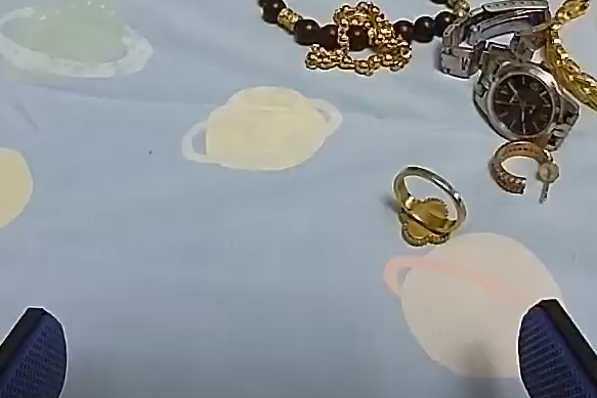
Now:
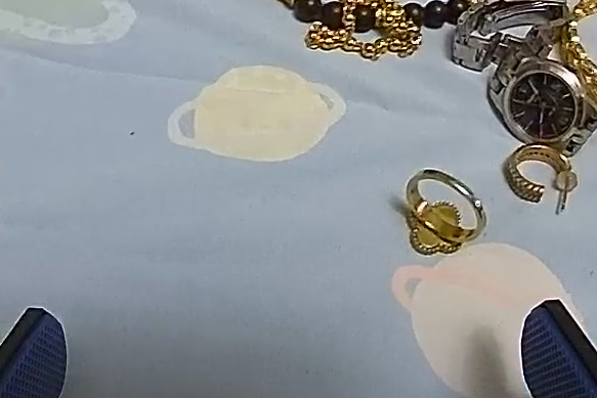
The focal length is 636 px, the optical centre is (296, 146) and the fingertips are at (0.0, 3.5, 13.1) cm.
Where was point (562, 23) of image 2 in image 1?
[545, 27]
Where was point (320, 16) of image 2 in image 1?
[317, 39]
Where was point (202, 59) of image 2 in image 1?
[211, 85]
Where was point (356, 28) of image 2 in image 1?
[351, 47]
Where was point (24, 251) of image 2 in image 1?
[55, 262]
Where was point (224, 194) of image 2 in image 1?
[232, 202]
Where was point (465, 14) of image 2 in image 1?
[451, 27]
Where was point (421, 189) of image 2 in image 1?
[407, 185]
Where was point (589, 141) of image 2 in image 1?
[571, 135]
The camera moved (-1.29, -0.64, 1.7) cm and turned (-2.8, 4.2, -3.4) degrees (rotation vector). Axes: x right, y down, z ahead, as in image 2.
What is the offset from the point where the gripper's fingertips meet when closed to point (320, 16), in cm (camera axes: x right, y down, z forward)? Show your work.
Same point in image 1: (317, 39)
Lens distortion: small
Without the rotation = (317, 39) rotated by (2.8, -4.2, 3.4) degrees = (278, 7)
Shift in x = 278 - 320 = -42 px
Pixels from centre = 278 - 296 = -18 px
Depth = (focal length * move right - pixels from centre * move ahead) / shift = (636 * (-1.29) - (-18) * 1.7) / (-42) = (-820.44 - (-30.6)) / (-42) = -789.84 / (-42) = 18.8 cm
Right of the camera = (x - centre x) * depth / focal length = (320 - 296) * 18.8 / 636 = 0.7 cm
Down from the camera = (y - centre y) * depth / focal length = (16 - 146) * 18.8 / 636 = -3.8 cm
Offset = (right, down, depth) - fingertips = (0.7, -3.8, 18.8) - (0.0, 3.5, 13.1) = (0.7, -7.3, 5.7) cm
Between the fingers? no
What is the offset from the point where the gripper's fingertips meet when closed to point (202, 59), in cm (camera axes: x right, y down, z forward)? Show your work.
Same point in image 1: (211, 85)
Lens distortion: small
Without the rotation = (211, 85) rotated by (2.8, -4.2, 3.4) degrees = (167, 46)
Shift in x = 167 - 202 = -35 px
Pixels from centre = 167 - 296 = -129 px
Depth = (focal length * move right - pixels from centre * move ahead) / shift = (636 * (-1.29) - (-129) * 1.7) / (-35) = (-820.44 - (-219.3)) / (-35) = -601.14 / (-35) = 17.2 cm
Right of the camera = (x - centre x) * depth / focal length = (202 - 296) * 17.2 / 636 = -2.5 cm
Down from the camera = (y - centre y) * depth / focal length = (59 - 146) * 17.2 / 636 = -2.4 cm
Offset = (right, down, depth) - fingertips = (-2.5, -2.4, 17.2) - (0.0, 3.5, 13.1) = (-2.5, -5.9, 4.1) cm
Between the fingers? no
